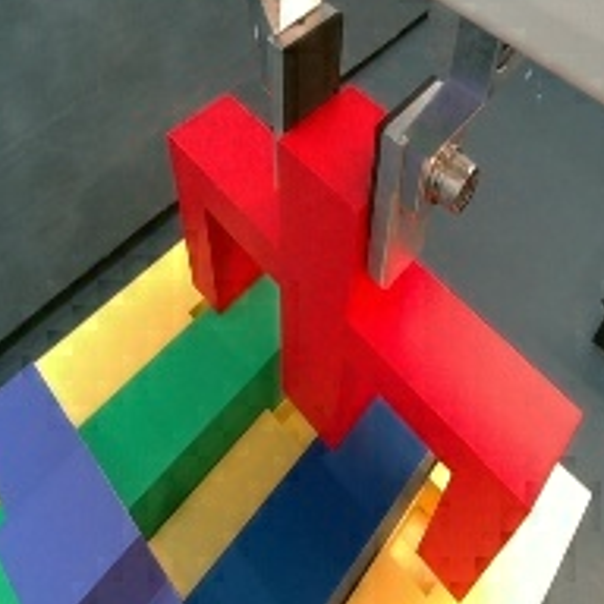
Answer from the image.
From where this photo was taken, how far away is the red post near [331, 281]?

That's 14.5 centimeters.

depth from camera for the spot at pixel [300, 536]

The spot at pixel [300, 536] sits about 18.1 centimeters away.

which of the spot at pixel [92, 542] and the green bar near [155, 423] does the camera see from farther away

Probably the green bar near [155, 423].

Depth estimate for the spot at pixel [158, 460], please.

19.6 centimeters.

